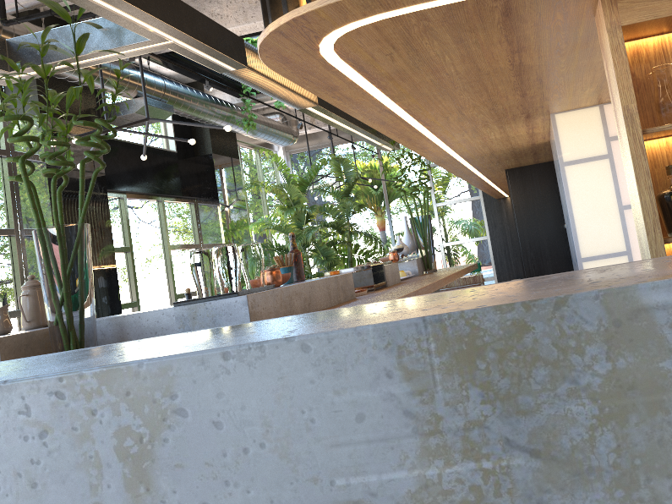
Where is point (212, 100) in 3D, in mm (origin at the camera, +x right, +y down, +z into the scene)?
(-1684, -2081, 10347)

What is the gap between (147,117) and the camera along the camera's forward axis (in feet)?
23.1

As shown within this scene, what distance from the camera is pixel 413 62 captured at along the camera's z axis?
9.91ft

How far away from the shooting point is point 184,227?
1154cm

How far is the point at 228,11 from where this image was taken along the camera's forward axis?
8.13 meters

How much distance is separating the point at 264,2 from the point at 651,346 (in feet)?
7.39

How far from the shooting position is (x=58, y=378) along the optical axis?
2.39ft

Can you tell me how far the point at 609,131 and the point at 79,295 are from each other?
11.4 ft

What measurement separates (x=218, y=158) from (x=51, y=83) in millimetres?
3959

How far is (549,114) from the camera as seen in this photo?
492cm

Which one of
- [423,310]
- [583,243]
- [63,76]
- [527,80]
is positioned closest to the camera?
[423,310]

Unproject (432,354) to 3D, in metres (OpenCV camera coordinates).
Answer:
(0.08, 0.08, 0.63)

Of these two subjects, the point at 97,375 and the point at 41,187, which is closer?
the point at 97,375

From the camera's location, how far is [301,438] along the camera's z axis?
664mm

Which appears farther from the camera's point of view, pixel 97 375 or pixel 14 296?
pixel 14 296

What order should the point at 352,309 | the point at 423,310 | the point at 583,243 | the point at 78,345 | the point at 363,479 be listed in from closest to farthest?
the point at 363,479, the point at 423,310, the point at 352,309, the point at 78,345, the point at 583,243

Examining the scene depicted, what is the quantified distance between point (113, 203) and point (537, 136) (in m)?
5.88

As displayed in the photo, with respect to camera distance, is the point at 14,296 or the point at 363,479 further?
the point at 14,296

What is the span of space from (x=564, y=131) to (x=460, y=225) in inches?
399

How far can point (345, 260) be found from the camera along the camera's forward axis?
12.5 m

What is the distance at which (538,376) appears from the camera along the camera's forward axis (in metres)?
0.61

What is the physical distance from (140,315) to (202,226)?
888 cm

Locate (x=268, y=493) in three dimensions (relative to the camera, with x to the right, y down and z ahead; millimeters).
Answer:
(-55, 204, 674)
